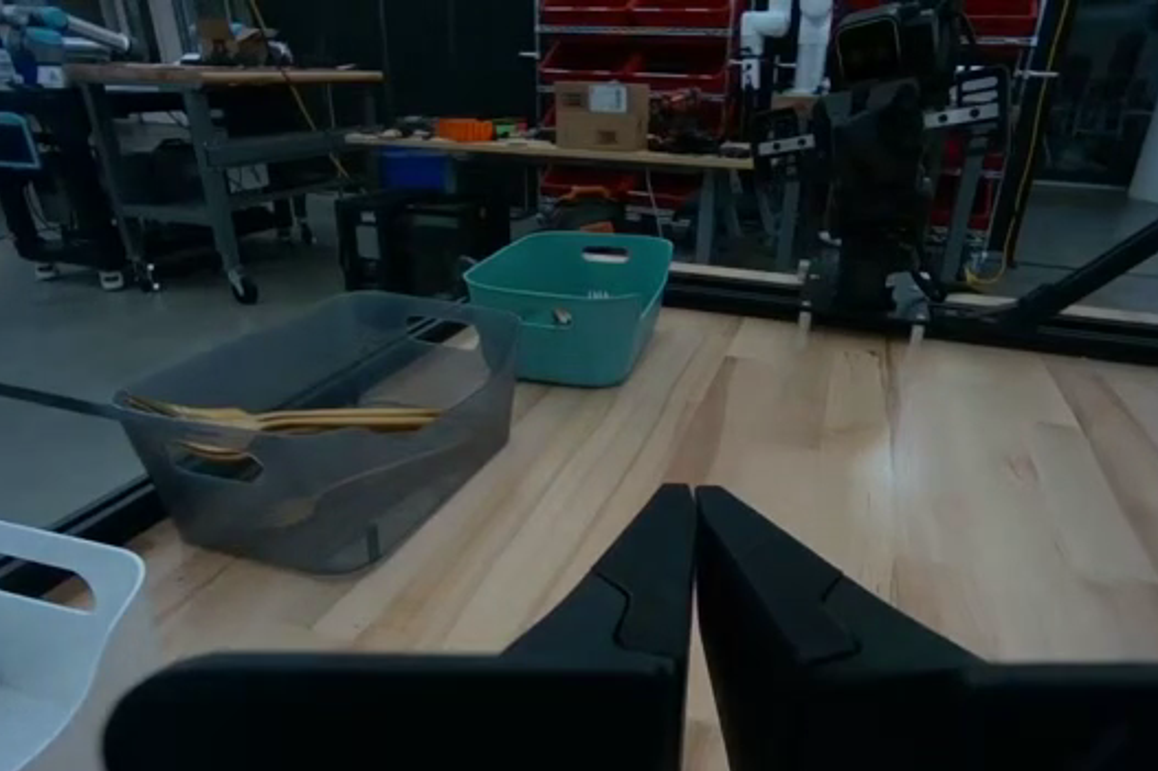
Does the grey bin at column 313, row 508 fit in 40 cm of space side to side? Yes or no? Yes
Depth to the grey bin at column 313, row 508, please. Approx. 12.7 in
